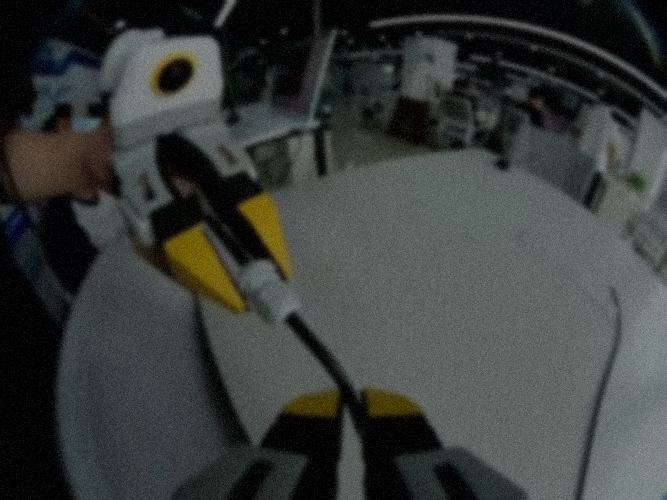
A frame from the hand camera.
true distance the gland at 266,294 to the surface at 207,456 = 208 mm
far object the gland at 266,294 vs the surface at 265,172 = The surface at 265,172
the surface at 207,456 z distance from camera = 152 mm
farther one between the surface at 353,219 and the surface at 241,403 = The surface at 353,219
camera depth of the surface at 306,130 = 509 mm
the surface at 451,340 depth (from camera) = 258 mm
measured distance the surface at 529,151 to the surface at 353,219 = 1012 mm
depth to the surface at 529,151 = 800 mm
